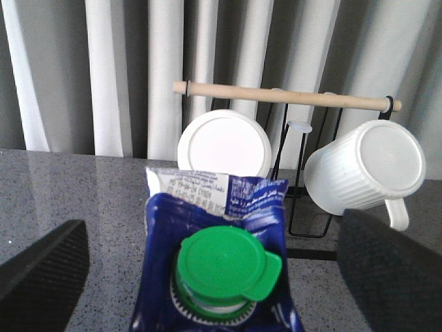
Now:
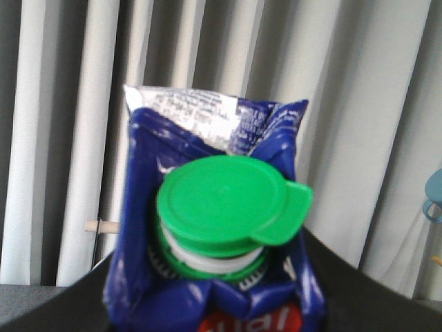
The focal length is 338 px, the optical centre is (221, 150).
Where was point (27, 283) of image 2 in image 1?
[121, 155]
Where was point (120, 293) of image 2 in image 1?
on the gripper
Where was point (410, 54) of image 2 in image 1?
out of view
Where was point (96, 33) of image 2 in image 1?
out of view
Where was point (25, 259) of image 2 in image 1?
[117, 132]
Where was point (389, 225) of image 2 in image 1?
out of view
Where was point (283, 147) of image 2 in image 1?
moved
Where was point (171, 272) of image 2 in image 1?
on the gripper
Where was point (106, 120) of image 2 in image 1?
out of view
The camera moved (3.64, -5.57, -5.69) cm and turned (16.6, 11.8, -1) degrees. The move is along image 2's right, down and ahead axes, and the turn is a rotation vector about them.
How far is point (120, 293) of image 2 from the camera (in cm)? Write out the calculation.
Match in image 1: it moves with the camera, so can't triangulate
Depth ≈ 6.7 cm
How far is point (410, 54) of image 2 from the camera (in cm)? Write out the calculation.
Match in image 1: out of view, so can't triangulate
Depth ≈ 59.3 cm
